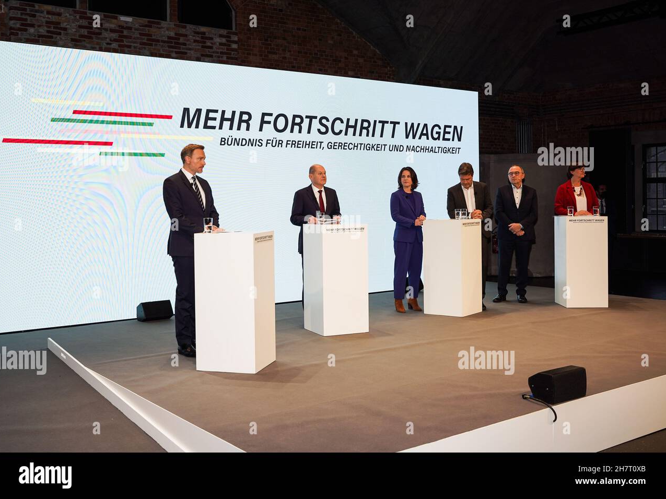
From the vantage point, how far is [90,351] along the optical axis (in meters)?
4.87

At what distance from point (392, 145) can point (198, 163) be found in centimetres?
391

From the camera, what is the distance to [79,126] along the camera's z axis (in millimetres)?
5997

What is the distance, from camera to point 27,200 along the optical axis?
575cm

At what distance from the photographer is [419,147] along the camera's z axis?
820 cm

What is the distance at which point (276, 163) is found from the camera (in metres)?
7.13

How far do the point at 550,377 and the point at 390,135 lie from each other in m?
5.25

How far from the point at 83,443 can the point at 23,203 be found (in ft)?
11.3

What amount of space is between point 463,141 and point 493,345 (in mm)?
4519

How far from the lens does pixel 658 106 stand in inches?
414

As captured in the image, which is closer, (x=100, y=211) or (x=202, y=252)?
(x=202, y=252)

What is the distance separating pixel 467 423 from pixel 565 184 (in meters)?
4.30

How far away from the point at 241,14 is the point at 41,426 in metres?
7.21

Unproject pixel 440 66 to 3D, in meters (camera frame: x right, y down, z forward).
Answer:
(1.77, -3.00, 10.41)

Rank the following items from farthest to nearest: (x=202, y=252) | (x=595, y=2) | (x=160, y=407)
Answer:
(x=595, y=2)
(x=202, y=252)
(x=160, y=407)

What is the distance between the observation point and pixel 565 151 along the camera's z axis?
11591 millimetres

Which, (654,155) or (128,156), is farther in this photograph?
(654,155)

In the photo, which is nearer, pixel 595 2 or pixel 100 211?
pixel 100 211

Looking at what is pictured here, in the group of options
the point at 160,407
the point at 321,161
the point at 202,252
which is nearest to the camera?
the point at 160,407

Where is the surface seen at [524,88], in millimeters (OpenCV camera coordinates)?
(3572, -3011, 11856)

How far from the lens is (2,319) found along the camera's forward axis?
18.7 ft

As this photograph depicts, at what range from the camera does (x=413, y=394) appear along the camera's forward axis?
139 inches

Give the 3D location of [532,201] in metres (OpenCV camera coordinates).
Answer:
(2.09, -0.51, 6.64)
